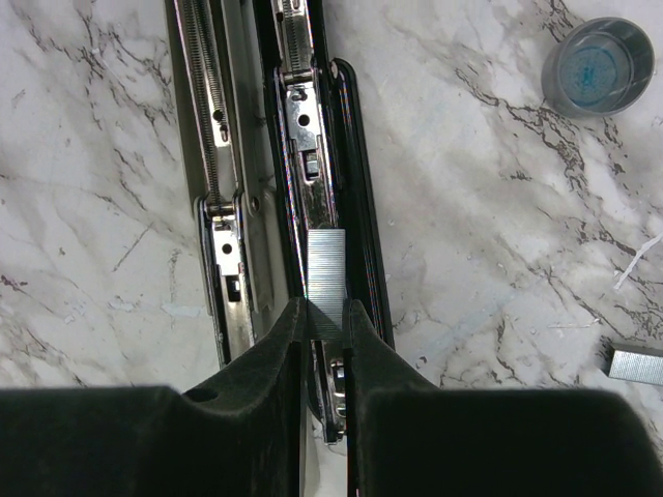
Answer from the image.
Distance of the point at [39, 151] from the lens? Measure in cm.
20.8 centimetres
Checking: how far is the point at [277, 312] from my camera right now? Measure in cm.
18.6 centimetres
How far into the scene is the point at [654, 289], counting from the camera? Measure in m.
0.173 metres
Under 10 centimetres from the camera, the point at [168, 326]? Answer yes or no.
no
